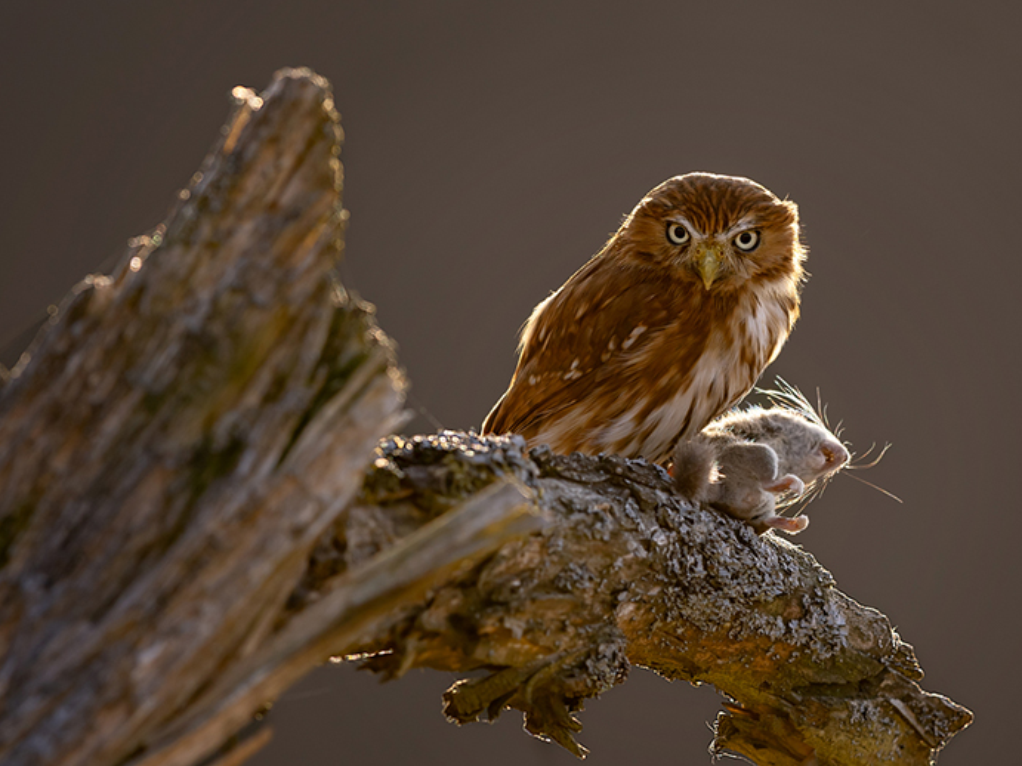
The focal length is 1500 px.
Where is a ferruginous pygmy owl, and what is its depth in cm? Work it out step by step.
Location: (660, 321)
Edge pixels: (531, 442), (792, 204)
Apparent size = sqrt((792 - 531)^2 + (442 - 204)^2) = 353 px
Actual size: about 15.6 cm
Distance = focal length * actual size / apparent size = 1500 * 15.6 / 353 = 66.3 cm
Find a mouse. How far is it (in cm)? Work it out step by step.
Location: (735, 479)
Edge pixels: (676, 451), (805, 516)
Apparent size = sqrt((805 - 676)^2 + (516 - 451)^2) = 144 px
Actual size: about 5.7 cm
Distance = focal length * actual size / apparent size = 1500 * 5.7 / 144 = 59.4 cm
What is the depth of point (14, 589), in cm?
40.3
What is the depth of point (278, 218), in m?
0.433
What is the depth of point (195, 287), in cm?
42.8
